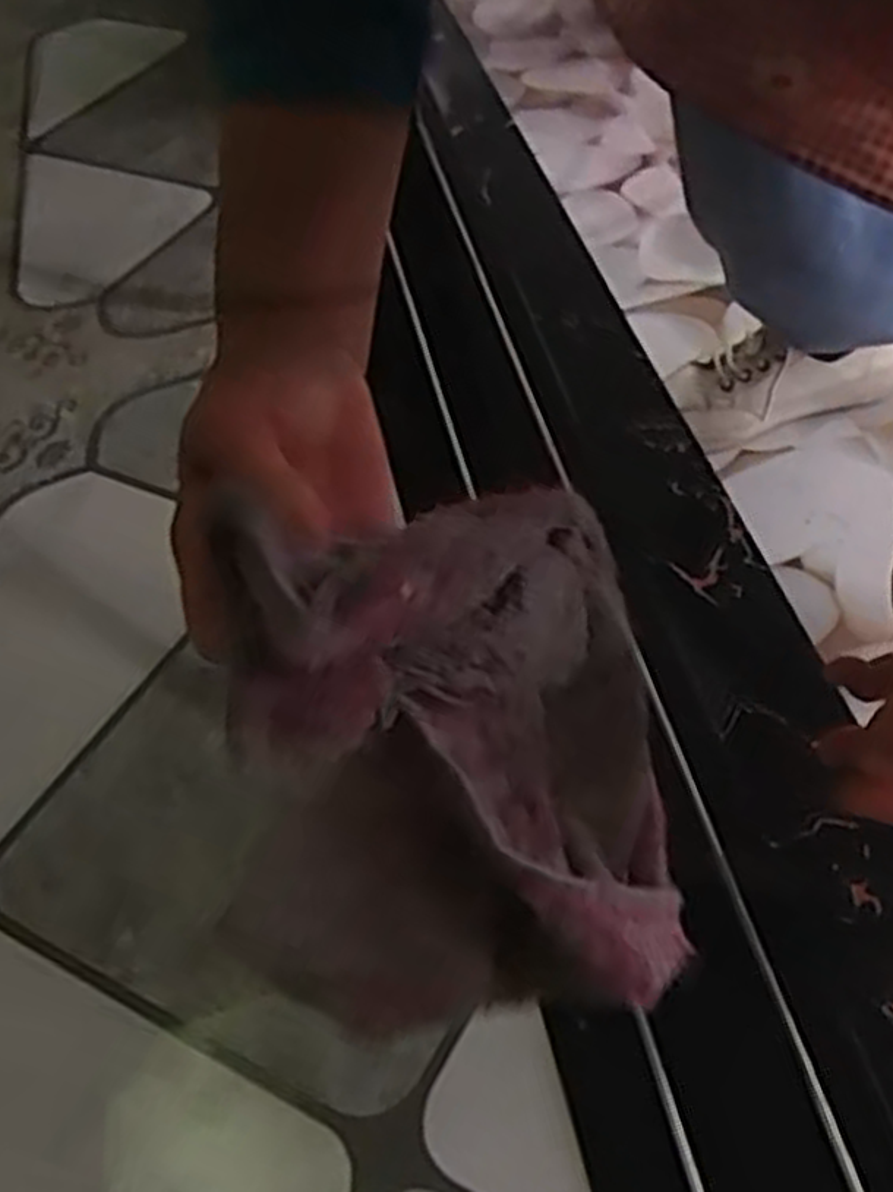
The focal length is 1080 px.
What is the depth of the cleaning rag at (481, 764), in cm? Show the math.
Edge pixels: (450, 503), (450, 1019)
Real size ≈ 15.5 cm
Size in the image = 1019 - 503 = 516 px
Depth = focal length · real size / size in the image = 1080 · 15.5 / 516 = 32.4 cm
